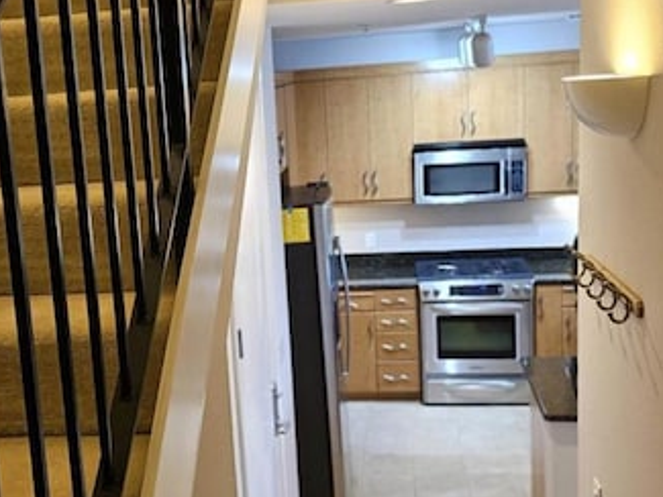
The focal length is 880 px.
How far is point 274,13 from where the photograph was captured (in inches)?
128

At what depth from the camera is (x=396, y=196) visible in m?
6.84

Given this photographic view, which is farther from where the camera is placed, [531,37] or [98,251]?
[531,37]

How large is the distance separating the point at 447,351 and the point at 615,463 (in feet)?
14.2

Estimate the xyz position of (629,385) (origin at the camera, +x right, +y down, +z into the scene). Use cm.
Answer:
(68, 32, 213)

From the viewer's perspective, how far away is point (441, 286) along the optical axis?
21.2ft

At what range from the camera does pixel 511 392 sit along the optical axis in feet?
21.8

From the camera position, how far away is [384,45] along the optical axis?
6.55m

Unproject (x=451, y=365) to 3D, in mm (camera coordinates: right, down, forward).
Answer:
(866, 861, 6628)

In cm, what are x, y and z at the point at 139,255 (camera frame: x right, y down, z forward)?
(-30, 1, 136)

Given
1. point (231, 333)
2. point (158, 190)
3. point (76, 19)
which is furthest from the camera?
point (231, 333)

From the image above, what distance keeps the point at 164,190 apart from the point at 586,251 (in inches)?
58.8

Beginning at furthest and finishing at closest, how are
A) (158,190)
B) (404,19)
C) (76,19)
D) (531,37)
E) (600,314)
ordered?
(531,37)
(404,19)
(600,314)
(76,19)
(158,190)

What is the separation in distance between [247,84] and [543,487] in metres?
3.14

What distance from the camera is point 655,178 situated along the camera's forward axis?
1859mm

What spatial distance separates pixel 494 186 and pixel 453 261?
0.69 metres

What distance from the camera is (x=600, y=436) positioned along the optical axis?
247 cm

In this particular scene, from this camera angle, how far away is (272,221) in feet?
14.0

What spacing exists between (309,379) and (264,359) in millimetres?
989

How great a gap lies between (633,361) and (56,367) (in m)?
1.32

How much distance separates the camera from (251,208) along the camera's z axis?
365cm

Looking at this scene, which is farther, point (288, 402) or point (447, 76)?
point (447, 76)

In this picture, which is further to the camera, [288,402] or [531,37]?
[531,37]
